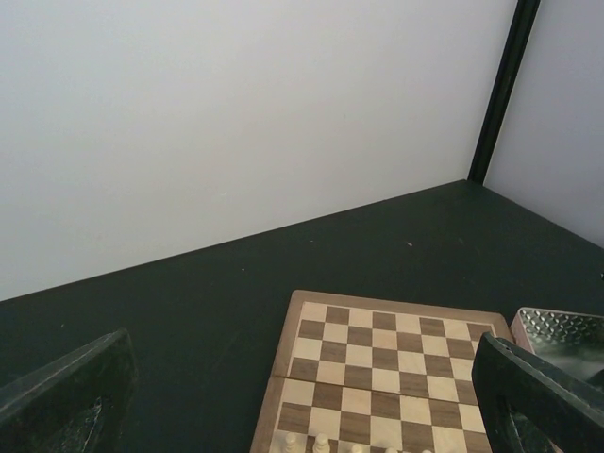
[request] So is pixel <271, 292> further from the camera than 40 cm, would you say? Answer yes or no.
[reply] Yes
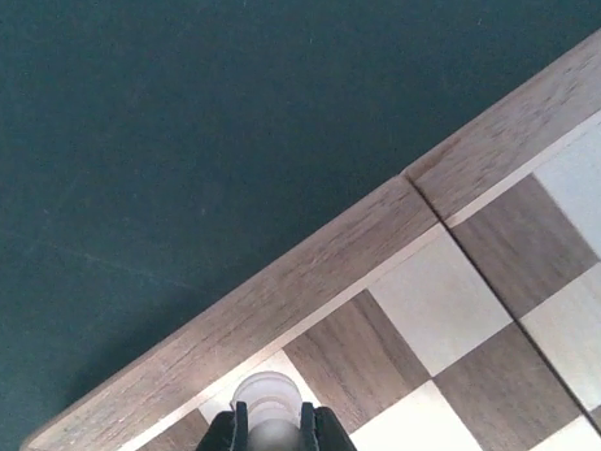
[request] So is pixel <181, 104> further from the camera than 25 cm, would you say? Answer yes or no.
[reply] No
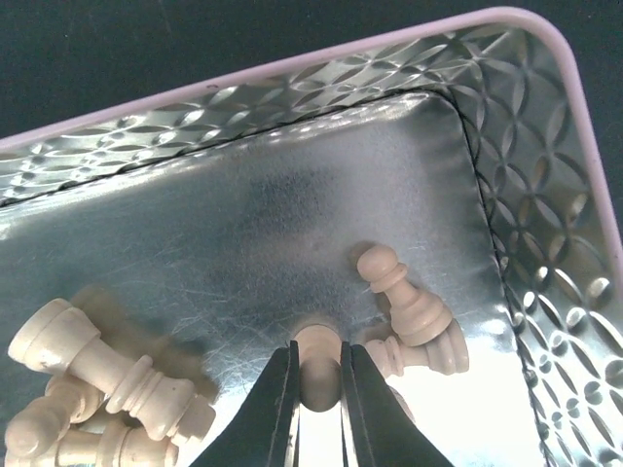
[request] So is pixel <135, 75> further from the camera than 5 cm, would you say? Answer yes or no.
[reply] Yes
